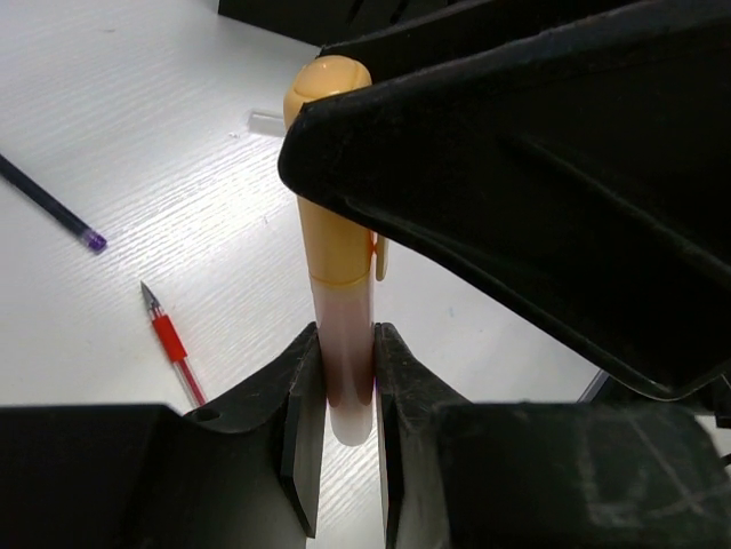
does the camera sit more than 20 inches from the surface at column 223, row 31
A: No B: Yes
A

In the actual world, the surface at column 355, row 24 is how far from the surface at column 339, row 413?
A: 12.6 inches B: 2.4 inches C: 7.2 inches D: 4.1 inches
A

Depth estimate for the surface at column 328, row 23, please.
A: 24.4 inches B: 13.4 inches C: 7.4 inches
B

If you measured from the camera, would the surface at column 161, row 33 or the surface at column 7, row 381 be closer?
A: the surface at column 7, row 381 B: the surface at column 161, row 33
A

